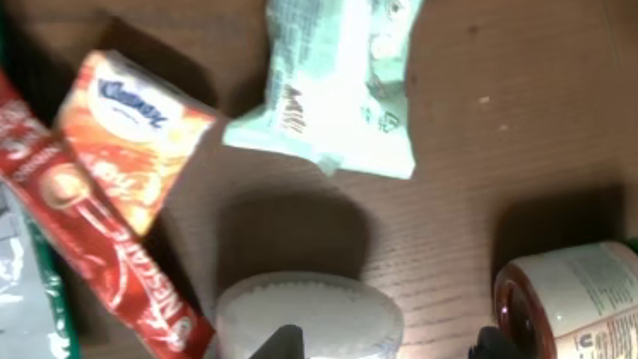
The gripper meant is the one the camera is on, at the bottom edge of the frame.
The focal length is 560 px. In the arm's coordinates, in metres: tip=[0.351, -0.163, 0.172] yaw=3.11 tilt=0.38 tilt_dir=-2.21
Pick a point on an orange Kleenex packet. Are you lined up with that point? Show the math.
Orange Kleenex packet: pixel (134, 125)
Spot straight below the gripper: (299, 173)
Error right in the image ~ -0.068 m
Error up in the image ~ 0.027 m
Image right, in the arm's axes = (cos(yaw), sin(yaw)) = (cos(3.11), sin(3.11)) = (-1.000, 0.032)
Image up, in the arm's axes = (-sin(yaw), cos(yaw)) = (-0.032, -1.000)
Move = error right * image right + error up * image up = -0.068 * (-1.000, 0.032) + 0.027 * (-0.032, -1.000) = (0.067, -0.029) m
Goal = tip + move = (0.351, -0.163) + (0.067, -0.029) = (0.418, -0.192) m
Length of the move = sqrt(0.067**2 + (-0.029)**2) = 0.073 m
Lined up (within 0.02 m)? 0.073 >= 0.02, so no
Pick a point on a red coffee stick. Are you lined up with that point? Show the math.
Red coffee stick: pixel (16, 147)
Spot straight below the gripper: (299, 173)
Error right in the image ~ -0.106 m
Error up in the image ~ 0.021 m
Image right, in the arm's axes = (cos(yaw), sin(yaw)) = (cos(3.11), sin(3.11)) = (-1.000, 0.032)
Image up, in the arm's axes = (-sin(yaw), cos(yaw)) = (-0.032, -1.000)
Move = error right * image right + error up * image up = -0.106 * (-1.000, 0.032) + 0.021 * (-0.032, -1.000) = (0.105, -0.024) m
Goal = tip + move = (0.351, -0.163) + (0.105, -0.024) = (0.456, -0.187) m
Length of the move = sqrt(0.105**2 + (-0.024)**2) = 0.108 m
Lined up (within 0.02 m)? 0.108 >= 0.02, so no
